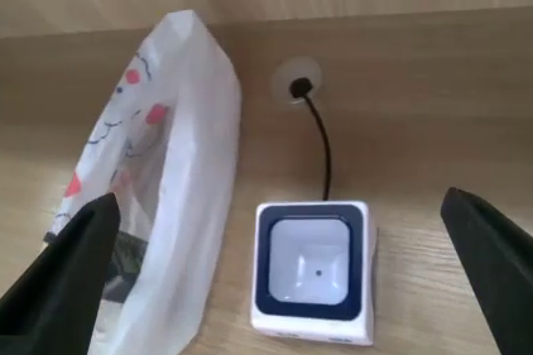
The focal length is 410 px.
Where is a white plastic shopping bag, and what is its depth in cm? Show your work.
Pixel: (174, 177)
Edge pixels: (66, 192), (224, 228)
Size in the image = sqrt((224 - 66)**2 + (228 - 192)**2) = 162 px
Physical size ~ 16.0 cm
Depth = focal length * physical size / size in the image = 410 * 16.0 / 162 = 40.5 cm
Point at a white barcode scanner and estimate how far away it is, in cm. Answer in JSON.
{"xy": [315, 272], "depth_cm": 32.4}
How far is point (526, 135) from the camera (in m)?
0.358
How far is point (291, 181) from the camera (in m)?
0.422
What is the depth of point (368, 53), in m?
0.431
